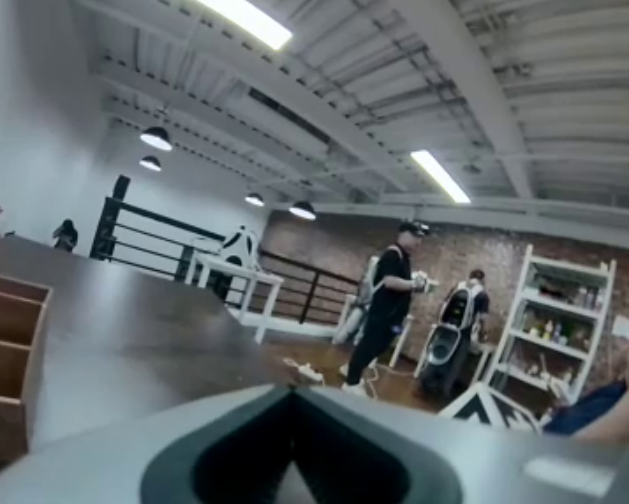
Operator: From where the camera sits, does point (376, 233) lie nearer than point (383, 326)?
Robot: no
Operator: am i right that point (377, 205) is further from camera than point (60, 127)
Robot: yes
Operator: What's the spatial distance between point (383, 326) and point (196, 395)? A rough figure will do.
Robot: approx. 205 cm
Operator: Please report the distance between the lens and point (266, 87). A rough figure will do.
Robot: approx. 271 cm
Operator: Please tell me whether point (196, 395) or point (413, 400) is farther from the camera.
Robot: point (413, 400)
